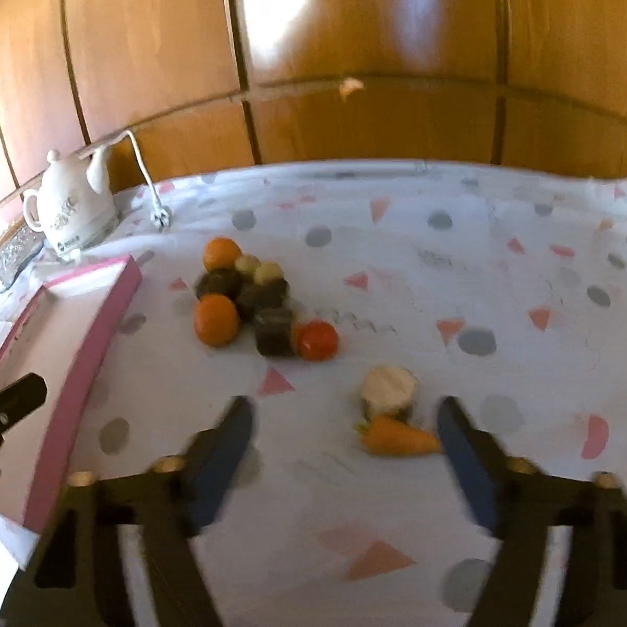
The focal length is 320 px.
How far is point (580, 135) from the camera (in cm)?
35.8
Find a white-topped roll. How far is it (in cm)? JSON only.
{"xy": [389, 388], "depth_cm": 17.8}
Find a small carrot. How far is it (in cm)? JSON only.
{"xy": [398, 438], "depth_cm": 16.1}
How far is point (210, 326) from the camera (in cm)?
22.2
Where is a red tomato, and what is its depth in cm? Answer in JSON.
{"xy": [318, 340], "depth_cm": 21.4}
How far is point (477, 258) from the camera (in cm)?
29.7
